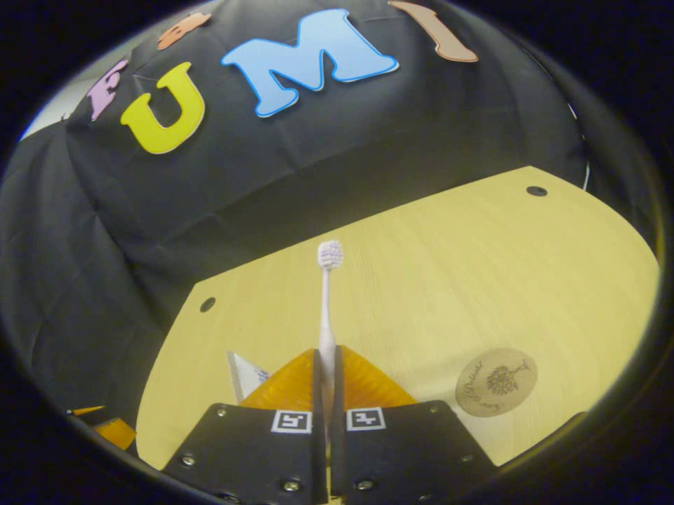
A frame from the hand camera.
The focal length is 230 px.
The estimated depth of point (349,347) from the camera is twenty-six centimetres.
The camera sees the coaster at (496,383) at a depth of fifteen centimetres.
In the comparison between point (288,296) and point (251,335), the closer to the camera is point (251,335).
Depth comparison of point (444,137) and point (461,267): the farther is point (444,137).
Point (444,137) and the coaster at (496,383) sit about fifty-seven centimetres from each other.
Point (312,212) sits sixty-two centimetres from the camera.
